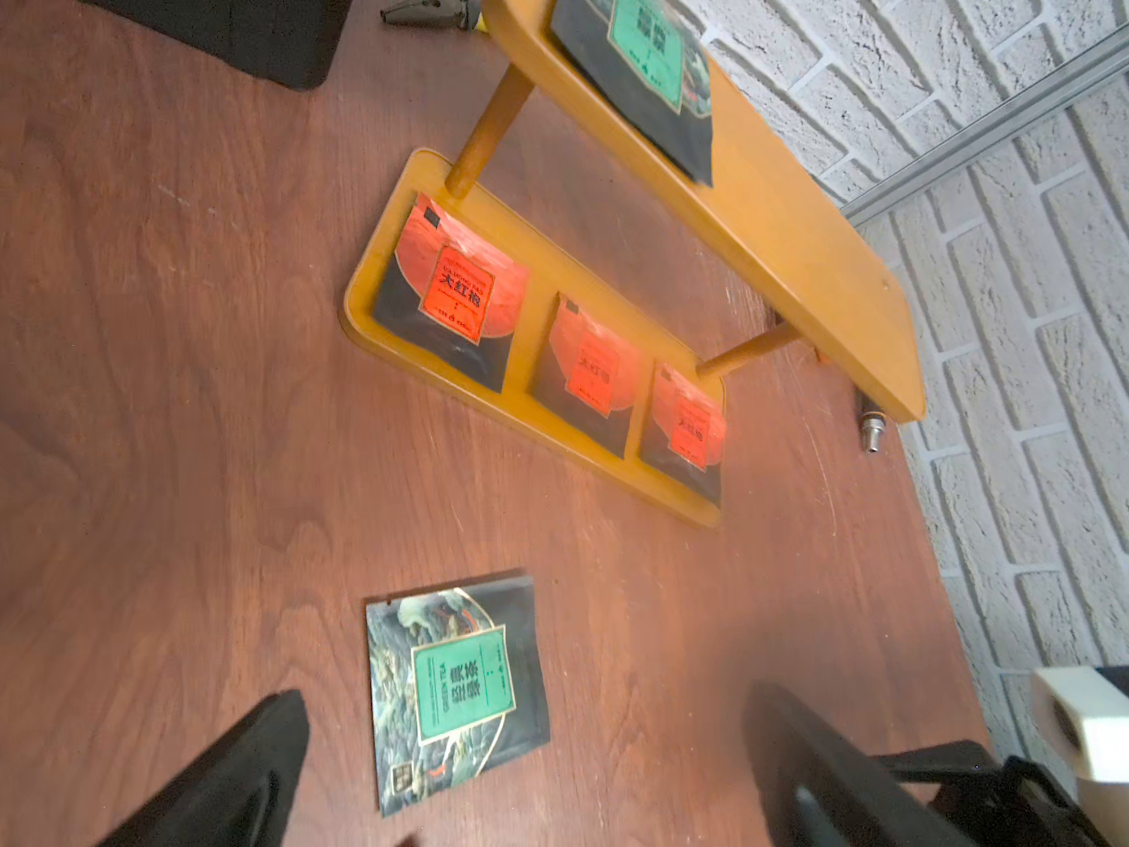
Is the breadth of the placed red bag at (452, 289) smaller than 4 cm? Answer yes or no.
Answer:
no
